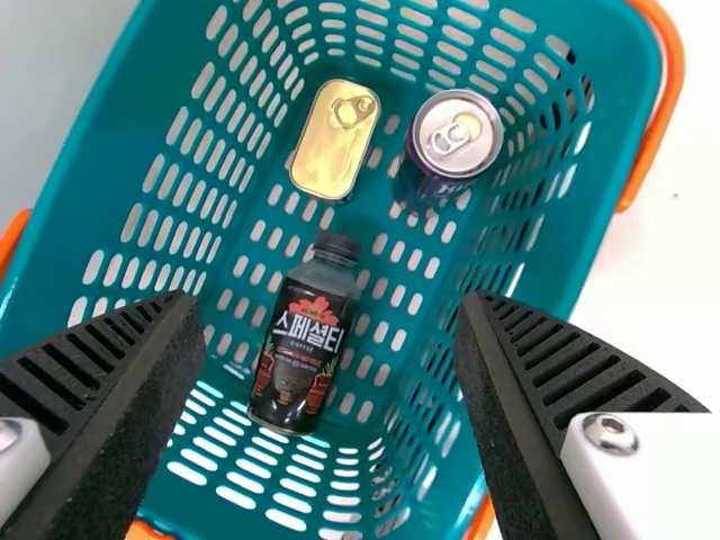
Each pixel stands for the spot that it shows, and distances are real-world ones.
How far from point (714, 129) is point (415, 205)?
20.4 centimetres

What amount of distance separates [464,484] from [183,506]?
0.508 ft

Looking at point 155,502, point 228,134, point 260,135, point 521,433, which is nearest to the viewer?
point 521,433

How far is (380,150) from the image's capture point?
417 millimetres

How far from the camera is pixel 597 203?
0.702ft

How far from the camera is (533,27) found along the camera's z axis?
284 mm

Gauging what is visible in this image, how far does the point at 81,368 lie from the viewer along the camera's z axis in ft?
0.276

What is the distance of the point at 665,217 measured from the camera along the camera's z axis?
27.6 cm

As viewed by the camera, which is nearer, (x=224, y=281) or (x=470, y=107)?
(x=470, y=107)

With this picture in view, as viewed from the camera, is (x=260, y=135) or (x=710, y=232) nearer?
(x=710, y=232)

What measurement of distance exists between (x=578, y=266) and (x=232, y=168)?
26.6 cm

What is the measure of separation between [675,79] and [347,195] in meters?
0.230

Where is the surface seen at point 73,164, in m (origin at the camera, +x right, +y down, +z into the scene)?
(-0.141, -0.048, 0.213)

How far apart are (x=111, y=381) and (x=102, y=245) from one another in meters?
0.208

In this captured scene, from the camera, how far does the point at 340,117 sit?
370 millimetres

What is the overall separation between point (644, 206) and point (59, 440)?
1.035 feet

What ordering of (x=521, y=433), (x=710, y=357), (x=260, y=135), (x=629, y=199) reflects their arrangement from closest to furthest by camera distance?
(x=521, y=433)
(x=629, y=199)
(x=710, y=357)
(x=260, y=135)

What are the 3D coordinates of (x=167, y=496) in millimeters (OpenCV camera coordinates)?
(-109, 131, 244)

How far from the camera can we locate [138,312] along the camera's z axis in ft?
0.349

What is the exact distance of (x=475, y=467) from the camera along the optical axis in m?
0.211

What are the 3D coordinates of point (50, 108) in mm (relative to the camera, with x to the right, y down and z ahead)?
(-202, -101, 284)

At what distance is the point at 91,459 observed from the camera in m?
0.066

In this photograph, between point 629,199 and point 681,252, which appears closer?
point 629,199
